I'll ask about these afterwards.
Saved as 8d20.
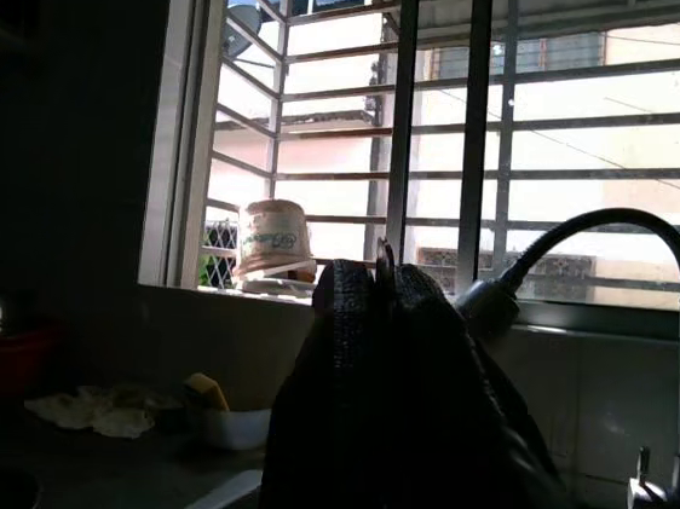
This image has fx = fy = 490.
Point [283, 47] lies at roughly 1.219 meters from the camera.
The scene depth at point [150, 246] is 0.851 meters.
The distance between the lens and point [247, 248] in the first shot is 0.978 meters.
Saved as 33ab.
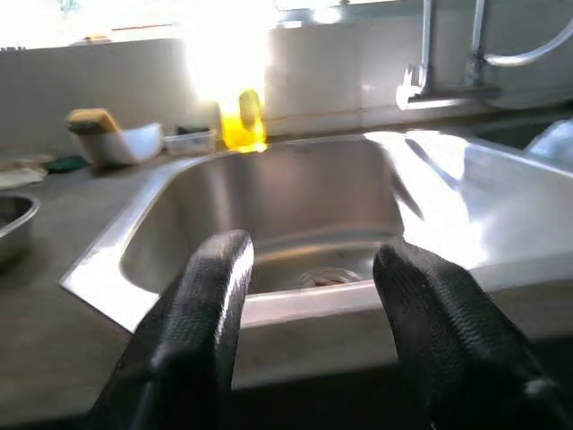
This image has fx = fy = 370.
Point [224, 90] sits 0.588 meters from the camera.
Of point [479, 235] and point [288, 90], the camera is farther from point [288, 90].
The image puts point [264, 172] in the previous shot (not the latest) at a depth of 1.160 meters.
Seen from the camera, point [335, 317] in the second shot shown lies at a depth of 0.178 meters.
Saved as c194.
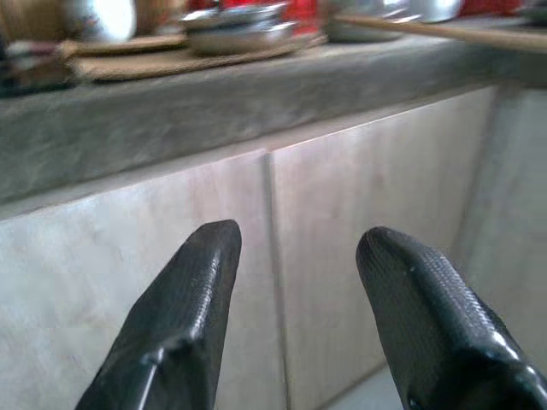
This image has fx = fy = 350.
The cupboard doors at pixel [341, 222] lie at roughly 0.556 meters from the camera.
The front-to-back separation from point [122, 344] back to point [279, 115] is 0.361 meters.
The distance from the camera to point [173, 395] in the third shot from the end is 0.777 meters.
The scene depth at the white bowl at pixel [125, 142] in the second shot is 0.537 meters.
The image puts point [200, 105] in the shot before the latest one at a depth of 0.640 meters.
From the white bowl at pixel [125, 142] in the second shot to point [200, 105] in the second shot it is 0.160 meters.
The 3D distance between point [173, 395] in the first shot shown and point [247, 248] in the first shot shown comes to 0.318 meters.
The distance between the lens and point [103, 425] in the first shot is 0.675 meters.
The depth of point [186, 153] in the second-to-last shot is 0.588 meters.
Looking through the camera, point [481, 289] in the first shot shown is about 0.378 meters away.
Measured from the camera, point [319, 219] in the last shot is 0.524 meters away.
